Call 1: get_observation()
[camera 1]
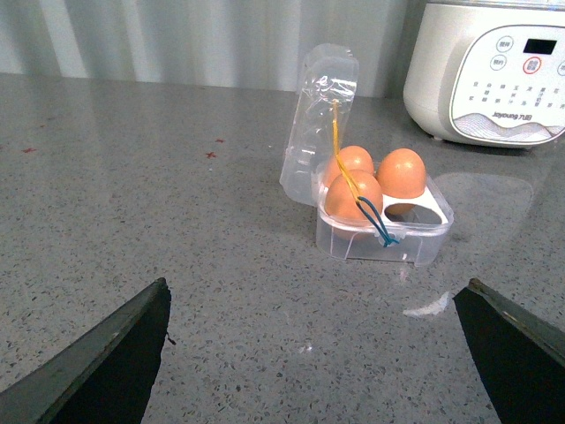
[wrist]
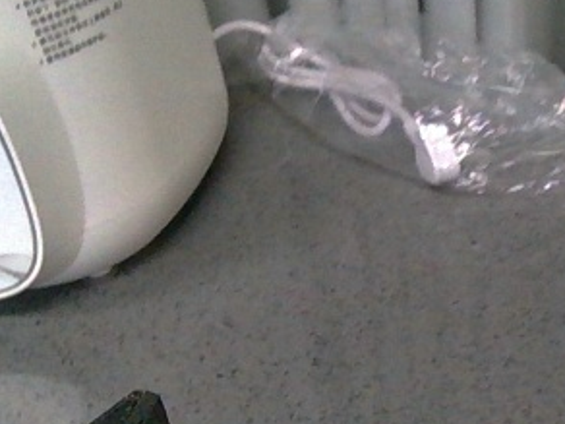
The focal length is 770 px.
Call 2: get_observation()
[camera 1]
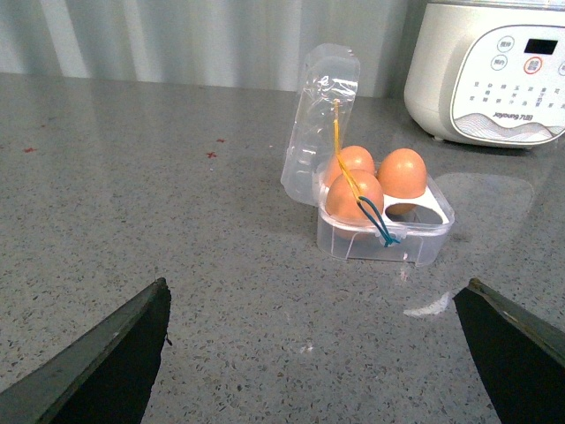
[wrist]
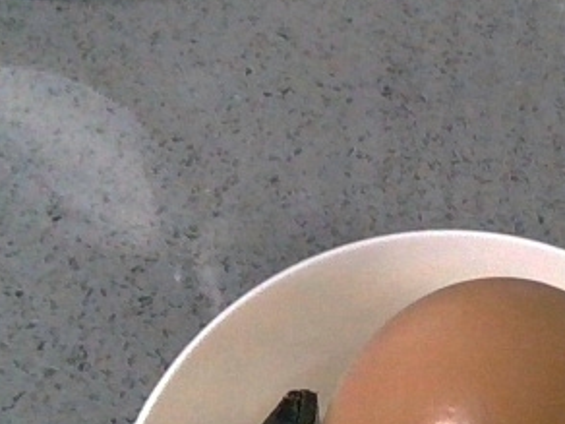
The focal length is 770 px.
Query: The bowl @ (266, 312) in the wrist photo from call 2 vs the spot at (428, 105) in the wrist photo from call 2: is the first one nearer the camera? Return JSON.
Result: {"value": true}
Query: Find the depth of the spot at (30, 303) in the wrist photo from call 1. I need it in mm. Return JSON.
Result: {"value_mm": 398}
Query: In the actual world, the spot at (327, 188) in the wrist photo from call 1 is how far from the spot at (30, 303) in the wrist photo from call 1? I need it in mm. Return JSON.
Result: {"value_mm": 168}
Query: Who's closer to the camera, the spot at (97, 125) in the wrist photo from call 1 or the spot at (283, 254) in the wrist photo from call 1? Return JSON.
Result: {"value": "spot at (97, 125) in the wrist photo from call 1"}
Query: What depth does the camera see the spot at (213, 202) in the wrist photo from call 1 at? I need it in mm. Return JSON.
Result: {"value_mm": 455}
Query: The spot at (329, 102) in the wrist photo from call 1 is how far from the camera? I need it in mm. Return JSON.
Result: {"value_mm": 499}
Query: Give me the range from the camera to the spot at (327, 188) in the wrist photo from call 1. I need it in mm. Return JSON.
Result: {"value_mm": 450}
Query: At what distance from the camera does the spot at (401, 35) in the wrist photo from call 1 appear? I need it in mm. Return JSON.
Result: {"value_mm": 475}
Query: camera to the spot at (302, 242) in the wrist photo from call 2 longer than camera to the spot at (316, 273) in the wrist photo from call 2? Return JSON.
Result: {"value": true}
